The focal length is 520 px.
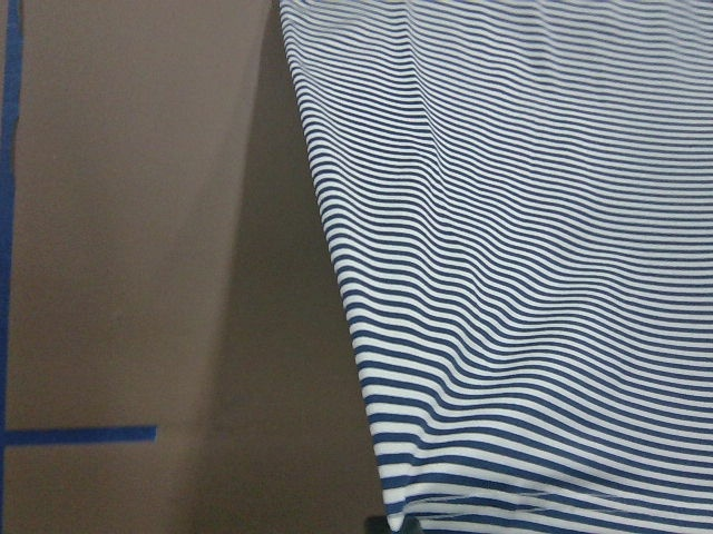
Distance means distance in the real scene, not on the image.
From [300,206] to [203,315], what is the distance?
0.302 ft

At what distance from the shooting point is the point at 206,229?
327 mm

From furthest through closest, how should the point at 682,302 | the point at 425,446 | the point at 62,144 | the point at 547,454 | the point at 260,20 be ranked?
the point at 260,20 → the point at 62,144 → the point at 682,302 → the point at 547,454 → the point at 425,446

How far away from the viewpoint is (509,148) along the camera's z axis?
33.0cm

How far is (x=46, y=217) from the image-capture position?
31.1 cm

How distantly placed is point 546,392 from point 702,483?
7.7 centimetres

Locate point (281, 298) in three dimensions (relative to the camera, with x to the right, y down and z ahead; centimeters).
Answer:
(-4.8, 1.8, 33.0)

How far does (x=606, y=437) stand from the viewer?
0.737 feet

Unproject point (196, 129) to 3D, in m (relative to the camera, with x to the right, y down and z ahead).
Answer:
(-0.103, -0.090, 0.331)

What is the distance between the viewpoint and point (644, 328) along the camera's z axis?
278 mm

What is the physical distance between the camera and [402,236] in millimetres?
244

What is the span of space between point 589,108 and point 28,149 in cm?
36.8

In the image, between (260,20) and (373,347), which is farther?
(260,20)

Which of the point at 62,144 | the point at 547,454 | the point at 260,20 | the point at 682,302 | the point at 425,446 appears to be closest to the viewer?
the point at 425,446

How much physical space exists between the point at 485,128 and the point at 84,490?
327 mm

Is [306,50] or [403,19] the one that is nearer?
[306,50]

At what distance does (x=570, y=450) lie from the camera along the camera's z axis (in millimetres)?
210

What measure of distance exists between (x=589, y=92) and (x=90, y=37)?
0.337m

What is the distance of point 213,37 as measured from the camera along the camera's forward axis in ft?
1.107

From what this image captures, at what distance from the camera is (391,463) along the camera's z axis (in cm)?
17.1

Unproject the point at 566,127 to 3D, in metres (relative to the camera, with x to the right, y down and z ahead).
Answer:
(0.142, -0.097, 0.352)

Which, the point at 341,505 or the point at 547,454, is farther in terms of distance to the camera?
the point at 341,505

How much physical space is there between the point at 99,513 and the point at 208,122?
0.804ft
